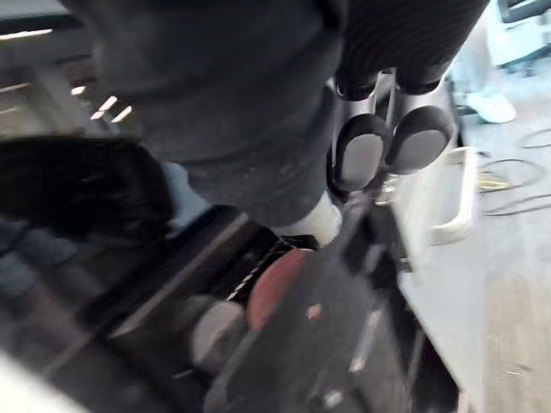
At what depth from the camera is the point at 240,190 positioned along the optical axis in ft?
0.236

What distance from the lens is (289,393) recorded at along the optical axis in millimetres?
94

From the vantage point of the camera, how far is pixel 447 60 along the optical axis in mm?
83

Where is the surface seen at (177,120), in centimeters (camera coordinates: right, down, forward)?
(-1.9, -2.0, 5.4)

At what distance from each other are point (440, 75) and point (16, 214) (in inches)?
6.68

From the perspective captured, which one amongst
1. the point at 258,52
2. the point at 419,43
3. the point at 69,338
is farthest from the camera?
the point at 69,338

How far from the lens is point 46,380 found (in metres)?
0.087

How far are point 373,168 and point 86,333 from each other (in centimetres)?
13.6

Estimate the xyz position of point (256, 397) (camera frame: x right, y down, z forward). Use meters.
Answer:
(-0.005, 0.082, 0.118)

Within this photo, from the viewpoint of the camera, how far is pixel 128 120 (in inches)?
7.06

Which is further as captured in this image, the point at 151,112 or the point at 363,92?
the point at 363,92

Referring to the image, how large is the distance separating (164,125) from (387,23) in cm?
6.4

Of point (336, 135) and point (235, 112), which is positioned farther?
point (336, 135)

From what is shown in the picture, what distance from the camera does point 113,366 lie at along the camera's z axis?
0.355ft

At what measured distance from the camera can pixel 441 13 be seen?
66 millimetres

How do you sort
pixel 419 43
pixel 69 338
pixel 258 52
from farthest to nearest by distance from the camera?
pixel 69 338
pixel 419 43
pixel 258 52

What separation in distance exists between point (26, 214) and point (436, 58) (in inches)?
6.15

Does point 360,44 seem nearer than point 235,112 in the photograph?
No

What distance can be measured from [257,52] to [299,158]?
29mm

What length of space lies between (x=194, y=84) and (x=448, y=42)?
0.077 metres

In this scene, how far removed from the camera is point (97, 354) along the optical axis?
4.15 inches

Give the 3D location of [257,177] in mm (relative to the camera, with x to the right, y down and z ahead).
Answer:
(-3, -11, 71)

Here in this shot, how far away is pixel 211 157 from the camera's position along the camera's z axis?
61 mm
